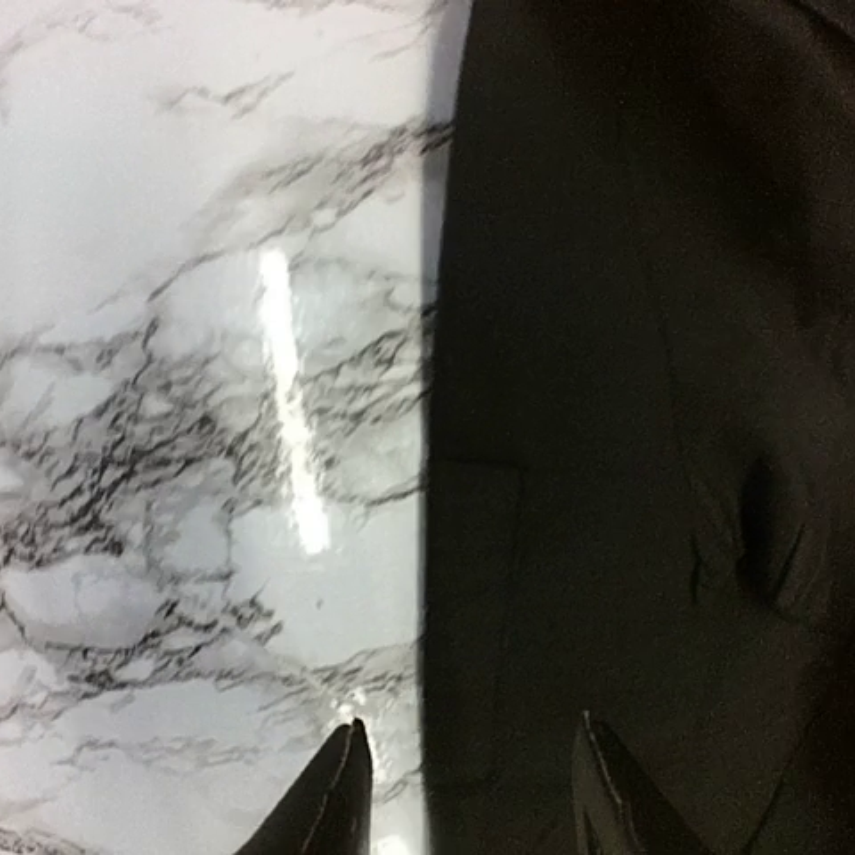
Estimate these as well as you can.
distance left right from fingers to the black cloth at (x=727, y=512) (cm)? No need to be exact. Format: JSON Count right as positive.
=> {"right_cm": 8}
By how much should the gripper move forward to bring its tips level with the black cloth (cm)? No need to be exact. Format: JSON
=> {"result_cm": 9}
